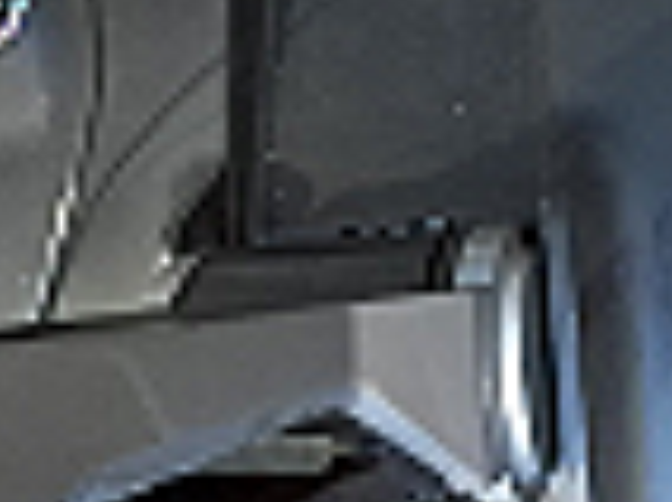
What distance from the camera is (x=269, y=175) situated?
1.669ft

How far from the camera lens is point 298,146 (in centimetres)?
50.1

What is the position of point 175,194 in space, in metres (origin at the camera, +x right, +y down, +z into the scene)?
(-0.095, -0.035, 0.514)

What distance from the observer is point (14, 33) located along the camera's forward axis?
56.6 cm

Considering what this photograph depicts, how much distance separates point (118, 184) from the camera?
0.530 metres

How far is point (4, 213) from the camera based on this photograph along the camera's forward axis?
0.569 m

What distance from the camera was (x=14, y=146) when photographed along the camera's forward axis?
0.565m

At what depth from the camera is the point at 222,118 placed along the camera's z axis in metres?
0.502

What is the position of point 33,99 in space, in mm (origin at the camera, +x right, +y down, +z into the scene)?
(-194, -98, 558)

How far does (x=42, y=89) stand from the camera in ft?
1.823

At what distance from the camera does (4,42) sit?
1.866 feet
